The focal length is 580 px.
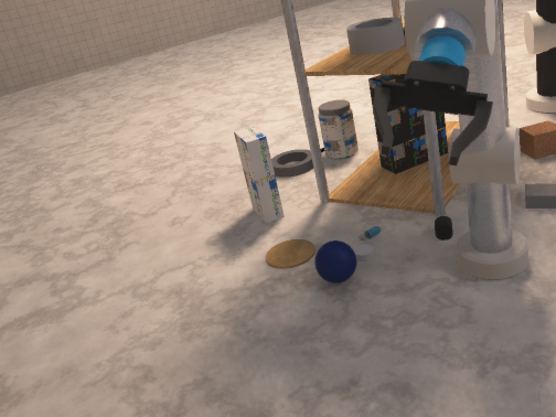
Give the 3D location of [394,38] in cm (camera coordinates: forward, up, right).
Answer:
(108.4, 33.1, 22.6)

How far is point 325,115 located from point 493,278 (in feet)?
2.059

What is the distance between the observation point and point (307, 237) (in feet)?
3.535

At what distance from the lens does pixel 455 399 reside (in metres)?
0.669

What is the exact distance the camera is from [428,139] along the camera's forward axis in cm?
97.6

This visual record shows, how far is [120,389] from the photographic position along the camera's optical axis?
82.2 centimetres

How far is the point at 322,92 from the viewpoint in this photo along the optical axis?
6.362 ft

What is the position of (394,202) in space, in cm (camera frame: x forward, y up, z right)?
(110.9, 1.2, 22.7)

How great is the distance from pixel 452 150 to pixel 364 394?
36.2 centimetres

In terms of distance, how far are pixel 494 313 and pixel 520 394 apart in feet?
0.475

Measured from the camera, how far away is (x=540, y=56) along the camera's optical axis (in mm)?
1345

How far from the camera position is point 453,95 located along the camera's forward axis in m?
0.522

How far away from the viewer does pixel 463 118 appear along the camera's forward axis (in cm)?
76.2

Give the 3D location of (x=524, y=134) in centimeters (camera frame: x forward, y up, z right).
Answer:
(117.2, 15.7, 52.2)

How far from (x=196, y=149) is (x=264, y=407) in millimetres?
1040

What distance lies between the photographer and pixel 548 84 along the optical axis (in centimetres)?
135.6
